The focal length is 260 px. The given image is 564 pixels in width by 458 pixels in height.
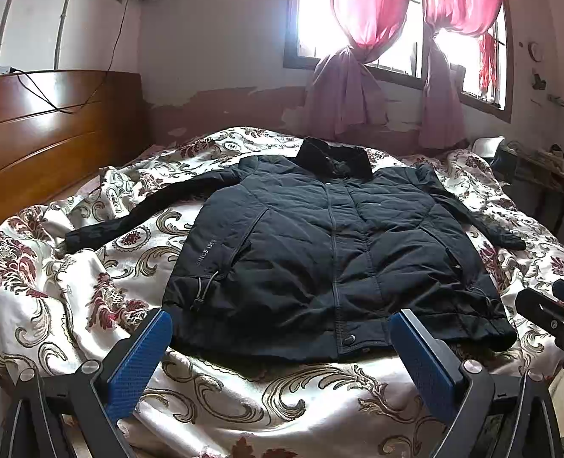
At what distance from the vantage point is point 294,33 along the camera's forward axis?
1268 millimetres

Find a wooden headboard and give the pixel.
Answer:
[30, 139]

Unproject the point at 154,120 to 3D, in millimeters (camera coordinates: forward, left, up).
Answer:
(1500, 843, 727)

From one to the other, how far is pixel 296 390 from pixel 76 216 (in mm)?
656

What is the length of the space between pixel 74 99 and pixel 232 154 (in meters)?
0.778

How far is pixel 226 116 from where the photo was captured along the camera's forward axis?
4.940 ft

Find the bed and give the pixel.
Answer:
(51,289)

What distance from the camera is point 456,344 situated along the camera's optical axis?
0.229m

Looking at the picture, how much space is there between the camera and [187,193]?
0.512m

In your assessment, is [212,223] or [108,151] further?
[108,151]

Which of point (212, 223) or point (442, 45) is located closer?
point (212, 223)

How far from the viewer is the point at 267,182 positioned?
0.596m

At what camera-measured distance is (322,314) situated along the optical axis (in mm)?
289

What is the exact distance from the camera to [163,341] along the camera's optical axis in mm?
97

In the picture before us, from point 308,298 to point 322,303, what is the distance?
19 millimetres

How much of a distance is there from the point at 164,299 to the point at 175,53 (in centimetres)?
167.3

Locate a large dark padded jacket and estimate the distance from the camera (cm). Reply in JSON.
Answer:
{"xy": [328, 247], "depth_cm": 39.8}

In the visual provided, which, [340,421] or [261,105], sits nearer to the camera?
[340,421]

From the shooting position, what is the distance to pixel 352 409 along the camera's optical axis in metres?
0.180

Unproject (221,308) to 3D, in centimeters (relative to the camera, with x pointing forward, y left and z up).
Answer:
(27.7, 6.7, -8.8)
